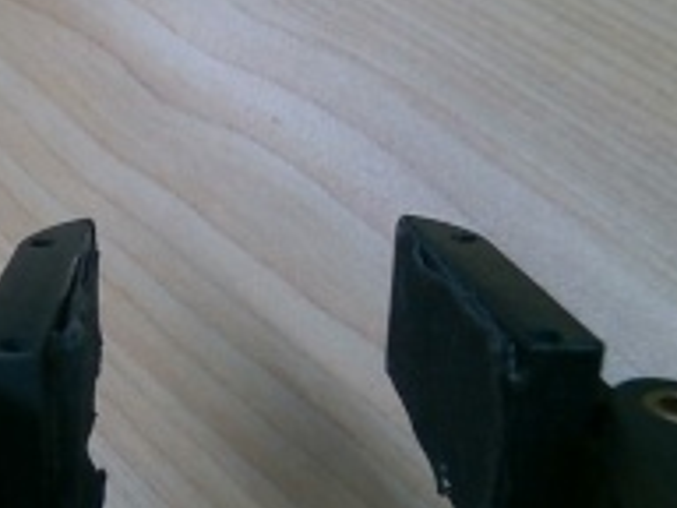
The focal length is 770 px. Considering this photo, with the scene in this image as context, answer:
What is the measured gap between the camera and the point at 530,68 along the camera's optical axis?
0.16 meters

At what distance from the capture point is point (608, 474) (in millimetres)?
72

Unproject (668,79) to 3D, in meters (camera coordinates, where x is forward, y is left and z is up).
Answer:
(0.160, -0.061, 0.034)

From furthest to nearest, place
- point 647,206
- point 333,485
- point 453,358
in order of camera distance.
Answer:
point 647,206 > point 333,485 > point 453,358

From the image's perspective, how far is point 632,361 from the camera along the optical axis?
0.462ft

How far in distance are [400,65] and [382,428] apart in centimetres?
7.3

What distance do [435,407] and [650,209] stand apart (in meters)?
0.08

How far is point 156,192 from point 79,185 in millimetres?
16

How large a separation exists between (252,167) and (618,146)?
68 millimetres

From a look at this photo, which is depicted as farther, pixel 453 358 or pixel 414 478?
pixel 414 478

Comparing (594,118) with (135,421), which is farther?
(594,118)

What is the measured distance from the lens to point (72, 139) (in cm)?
15.2

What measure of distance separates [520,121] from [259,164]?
0.166 feet

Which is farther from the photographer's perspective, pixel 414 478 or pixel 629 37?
pixel 629 37

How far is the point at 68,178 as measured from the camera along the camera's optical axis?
14.9 centimetres

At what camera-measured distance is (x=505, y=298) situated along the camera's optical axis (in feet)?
0.27

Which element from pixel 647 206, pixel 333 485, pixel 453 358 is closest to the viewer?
pixel 453 358

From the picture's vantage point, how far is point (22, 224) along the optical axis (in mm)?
145

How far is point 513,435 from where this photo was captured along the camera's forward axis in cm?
7.6

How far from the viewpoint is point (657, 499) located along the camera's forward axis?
0.214 ft

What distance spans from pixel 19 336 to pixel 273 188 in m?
0.08

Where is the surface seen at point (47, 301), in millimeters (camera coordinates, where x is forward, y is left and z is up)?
(77, 30, -5)

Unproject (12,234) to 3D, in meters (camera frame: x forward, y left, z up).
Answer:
(0.144, 0.065, 0.004)
